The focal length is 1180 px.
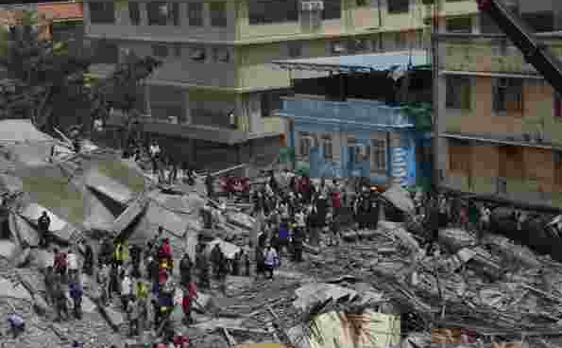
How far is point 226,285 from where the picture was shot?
3862 centimetres

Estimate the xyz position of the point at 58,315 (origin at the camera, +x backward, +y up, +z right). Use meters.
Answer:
(-36.19, -4.31, -6.80)

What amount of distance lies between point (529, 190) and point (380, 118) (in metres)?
8.02

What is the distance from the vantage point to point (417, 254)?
4064 centimetres

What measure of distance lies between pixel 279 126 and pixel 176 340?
28.6 meters

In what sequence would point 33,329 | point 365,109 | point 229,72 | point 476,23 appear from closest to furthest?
point 33,329
point 365,109
point 229,72
point 476,23

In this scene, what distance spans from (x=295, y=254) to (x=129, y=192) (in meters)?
7.10

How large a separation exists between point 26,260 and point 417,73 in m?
19.6

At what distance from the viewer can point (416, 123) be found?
48646 mm

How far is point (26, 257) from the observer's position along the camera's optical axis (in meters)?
39.0

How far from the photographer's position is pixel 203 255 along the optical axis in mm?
38382

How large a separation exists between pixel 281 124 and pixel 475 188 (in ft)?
56.1

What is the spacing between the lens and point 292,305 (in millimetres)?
36119

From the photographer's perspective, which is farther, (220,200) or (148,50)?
(148,50)

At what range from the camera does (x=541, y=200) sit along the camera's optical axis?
142ft

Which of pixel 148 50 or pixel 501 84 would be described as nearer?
pixel 501 84

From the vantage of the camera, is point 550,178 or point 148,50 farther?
point 148,50

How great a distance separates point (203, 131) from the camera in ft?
204

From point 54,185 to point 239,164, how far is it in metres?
19.2

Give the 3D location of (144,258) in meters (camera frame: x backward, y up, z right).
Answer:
(-39.45, -2.82, -4.56)

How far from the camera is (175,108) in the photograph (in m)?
65.2

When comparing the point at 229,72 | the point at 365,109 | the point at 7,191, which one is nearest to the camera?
the point at 7,191

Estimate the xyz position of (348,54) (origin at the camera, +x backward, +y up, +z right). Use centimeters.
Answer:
(-6369, 644, 362)
